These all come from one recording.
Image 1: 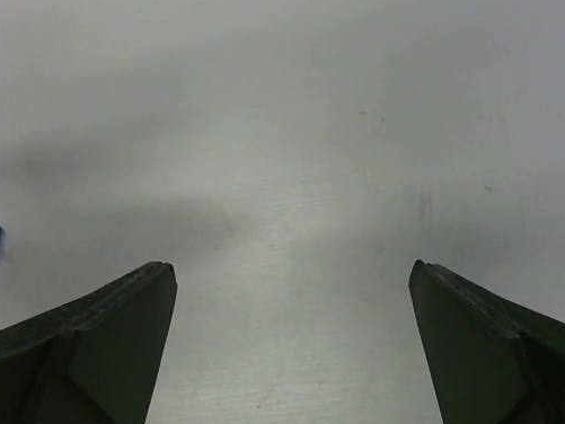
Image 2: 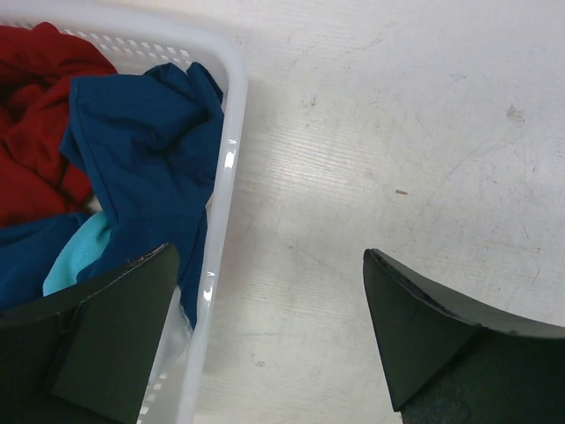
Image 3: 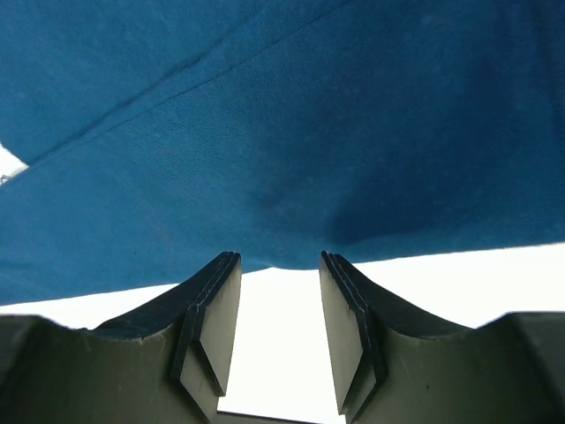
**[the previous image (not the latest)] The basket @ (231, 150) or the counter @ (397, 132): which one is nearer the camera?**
the basket

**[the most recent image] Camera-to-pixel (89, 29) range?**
approximately 0.124 m

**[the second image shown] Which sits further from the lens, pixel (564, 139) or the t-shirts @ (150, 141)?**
pixel (564, 139)

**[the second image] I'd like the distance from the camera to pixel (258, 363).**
approximately 0.370 m

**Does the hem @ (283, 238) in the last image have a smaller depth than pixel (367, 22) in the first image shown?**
yep

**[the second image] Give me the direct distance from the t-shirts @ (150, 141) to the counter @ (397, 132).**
approximately 0.228 m

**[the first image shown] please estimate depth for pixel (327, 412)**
approximately 0.373 m

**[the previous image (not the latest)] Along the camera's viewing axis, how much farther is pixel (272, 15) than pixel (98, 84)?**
approximately 0.089 m

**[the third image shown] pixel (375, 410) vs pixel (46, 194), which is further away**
pixel (46, 194)

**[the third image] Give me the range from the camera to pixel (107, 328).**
approximately 0.067 m

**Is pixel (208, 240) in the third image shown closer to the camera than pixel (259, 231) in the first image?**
yep

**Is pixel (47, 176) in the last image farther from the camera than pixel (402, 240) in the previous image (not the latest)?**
nope

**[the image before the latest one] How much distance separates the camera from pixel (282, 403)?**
approximately 0.371 m

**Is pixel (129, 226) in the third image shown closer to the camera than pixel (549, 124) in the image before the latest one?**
yep

